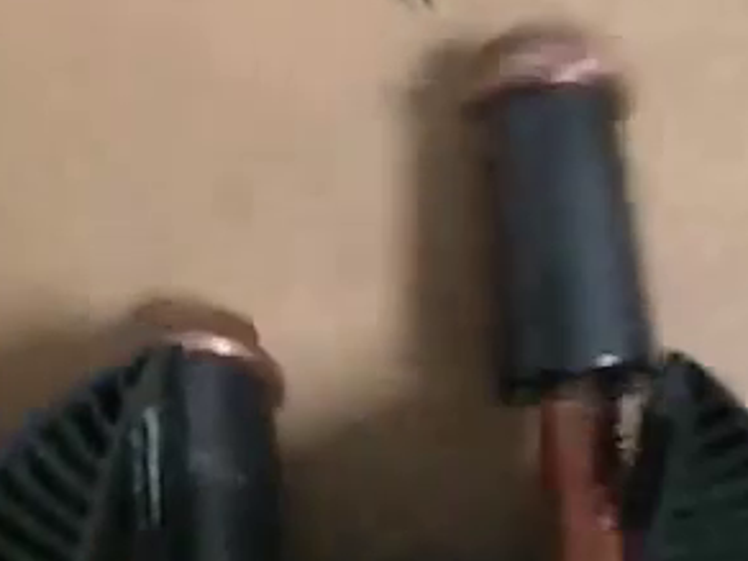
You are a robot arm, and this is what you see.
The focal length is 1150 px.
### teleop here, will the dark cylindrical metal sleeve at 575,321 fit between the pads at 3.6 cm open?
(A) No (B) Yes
(B) Yes

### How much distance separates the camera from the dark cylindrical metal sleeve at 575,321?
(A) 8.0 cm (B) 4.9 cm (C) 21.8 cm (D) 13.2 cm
(D) 13.2 cm

